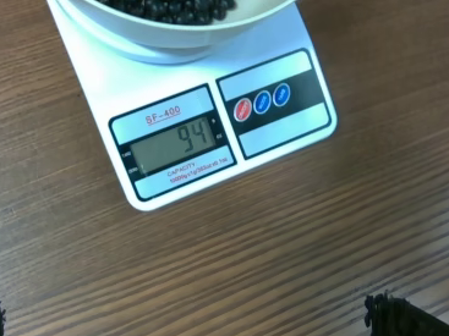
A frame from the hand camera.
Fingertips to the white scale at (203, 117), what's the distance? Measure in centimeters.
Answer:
About 17.2 cm.
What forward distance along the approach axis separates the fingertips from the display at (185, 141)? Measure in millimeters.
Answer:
About 164 mm along the axis.
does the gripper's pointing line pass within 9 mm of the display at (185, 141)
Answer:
no
